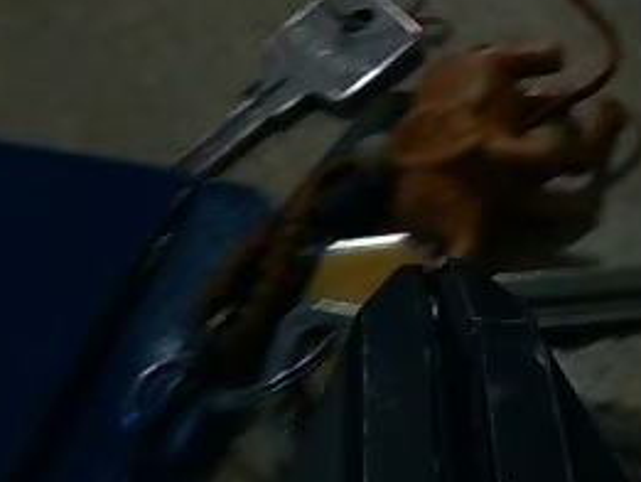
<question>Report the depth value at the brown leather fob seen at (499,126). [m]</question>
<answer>approximately 0.126 m</answer>
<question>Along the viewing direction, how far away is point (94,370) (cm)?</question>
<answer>approximately 14.0 cm</answer>
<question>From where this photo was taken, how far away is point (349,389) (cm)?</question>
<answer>approximately 8.4 cm</answer>
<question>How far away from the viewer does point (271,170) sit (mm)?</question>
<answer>approximately 155 mm</answer>
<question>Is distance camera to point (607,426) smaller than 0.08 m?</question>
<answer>no</answer>
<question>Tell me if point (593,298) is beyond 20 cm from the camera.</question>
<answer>no</answer>
